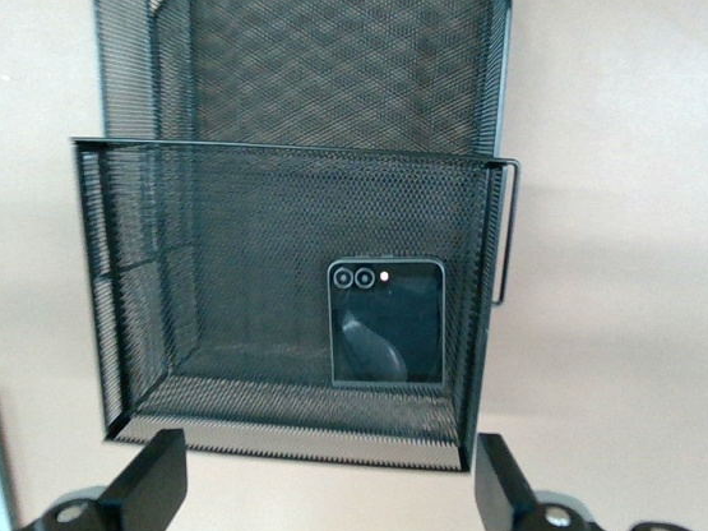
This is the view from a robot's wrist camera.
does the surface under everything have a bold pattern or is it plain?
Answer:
plain, no bold pattern
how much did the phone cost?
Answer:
can't tell from the photo
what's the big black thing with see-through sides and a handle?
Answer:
it's a black wire mesh basket or tray.
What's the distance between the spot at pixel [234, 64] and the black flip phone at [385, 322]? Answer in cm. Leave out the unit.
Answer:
25.7
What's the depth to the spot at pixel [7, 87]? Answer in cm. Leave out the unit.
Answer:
43.7
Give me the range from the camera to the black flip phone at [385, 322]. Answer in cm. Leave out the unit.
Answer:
30.5
